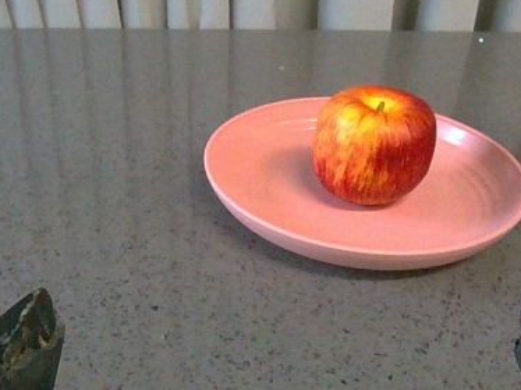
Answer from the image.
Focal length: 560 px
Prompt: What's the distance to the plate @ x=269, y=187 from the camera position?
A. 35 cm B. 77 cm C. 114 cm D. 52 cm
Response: A

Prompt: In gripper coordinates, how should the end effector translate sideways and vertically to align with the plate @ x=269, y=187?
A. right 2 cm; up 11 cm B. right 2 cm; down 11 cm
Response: B

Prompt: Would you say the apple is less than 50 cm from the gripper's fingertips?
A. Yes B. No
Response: A

